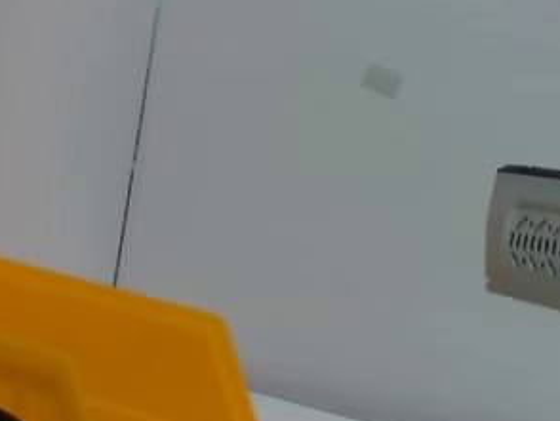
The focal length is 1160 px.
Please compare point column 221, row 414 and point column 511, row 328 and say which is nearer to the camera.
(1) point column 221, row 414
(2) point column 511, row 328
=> (1) point column 221, row 414
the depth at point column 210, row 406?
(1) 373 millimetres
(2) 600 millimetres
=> (2) 600 millimetres
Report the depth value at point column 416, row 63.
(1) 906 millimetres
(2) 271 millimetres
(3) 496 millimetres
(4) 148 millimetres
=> (1) 906 millimetres
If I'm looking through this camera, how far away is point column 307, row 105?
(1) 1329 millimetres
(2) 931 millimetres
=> (2) 931 millimetres
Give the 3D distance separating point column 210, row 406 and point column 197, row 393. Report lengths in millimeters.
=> 10 millimetres
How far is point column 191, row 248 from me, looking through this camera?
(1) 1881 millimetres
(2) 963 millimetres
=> (2) 963 millimetres
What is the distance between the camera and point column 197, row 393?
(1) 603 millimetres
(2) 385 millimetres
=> (1) 603 millimetres
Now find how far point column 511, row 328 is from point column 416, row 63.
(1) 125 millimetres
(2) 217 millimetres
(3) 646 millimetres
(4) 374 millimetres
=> (2) 217 millimetres
